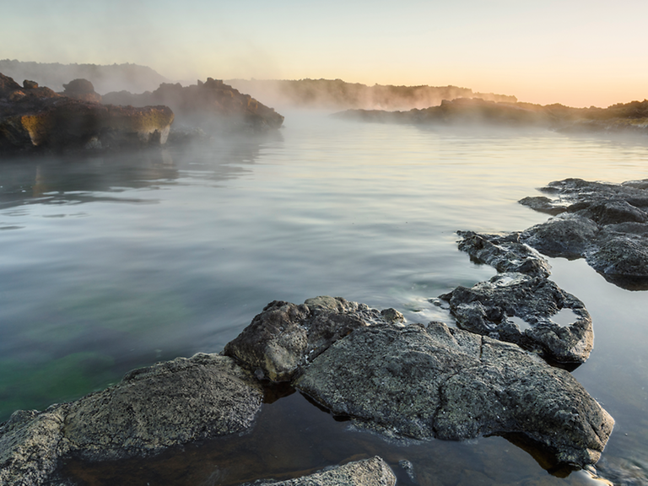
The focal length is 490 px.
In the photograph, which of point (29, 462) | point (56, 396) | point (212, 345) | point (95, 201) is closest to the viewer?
point (29, 462)

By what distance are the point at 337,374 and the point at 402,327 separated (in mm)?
714

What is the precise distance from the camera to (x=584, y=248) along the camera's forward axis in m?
6.85

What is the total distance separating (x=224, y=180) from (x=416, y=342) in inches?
484

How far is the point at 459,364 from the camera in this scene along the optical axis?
3.37 metres

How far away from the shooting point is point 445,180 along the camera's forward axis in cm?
1476

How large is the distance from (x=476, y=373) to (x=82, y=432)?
248cm

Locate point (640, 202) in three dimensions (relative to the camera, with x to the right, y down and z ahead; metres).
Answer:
(5.79, -0.73, 8.38)

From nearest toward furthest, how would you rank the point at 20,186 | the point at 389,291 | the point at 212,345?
the point at 212,345, the point at 389,291, the point at 20,186

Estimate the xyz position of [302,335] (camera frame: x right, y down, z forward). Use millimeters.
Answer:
(-149, 738, 3959)

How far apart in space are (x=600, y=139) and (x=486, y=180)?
3099cm

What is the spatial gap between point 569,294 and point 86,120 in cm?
2344

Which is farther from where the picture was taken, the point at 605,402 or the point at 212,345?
the point at 212,345

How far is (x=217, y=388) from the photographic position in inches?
132

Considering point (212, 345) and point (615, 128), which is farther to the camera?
point (615, 128)

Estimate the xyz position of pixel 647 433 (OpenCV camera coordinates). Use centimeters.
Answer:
(207, 122, 293)

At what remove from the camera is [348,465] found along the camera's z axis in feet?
8.59

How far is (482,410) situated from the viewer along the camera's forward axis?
3025mm

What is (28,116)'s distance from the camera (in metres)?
21.4

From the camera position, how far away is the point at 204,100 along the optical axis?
38.4 metres

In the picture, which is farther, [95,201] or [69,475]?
[95,201]

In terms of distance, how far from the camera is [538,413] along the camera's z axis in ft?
9.48

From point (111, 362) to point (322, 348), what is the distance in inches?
71.1
